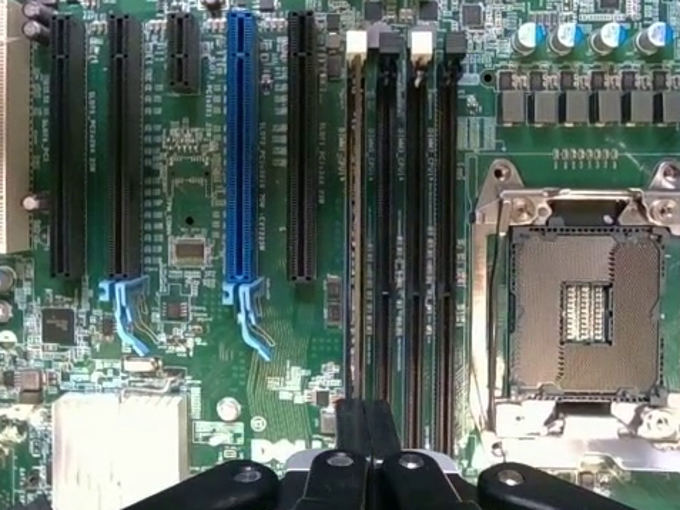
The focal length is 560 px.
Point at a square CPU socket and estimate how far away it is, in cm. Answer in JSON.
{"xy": [586, 314], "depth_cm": 18.9}
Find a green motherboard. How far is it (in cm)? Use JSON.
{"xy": [191, 214], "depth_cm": 19.7}
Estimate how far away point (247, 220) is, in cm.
18.9
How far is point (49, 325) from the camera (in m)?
0.199
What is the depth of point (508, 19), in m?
0.191
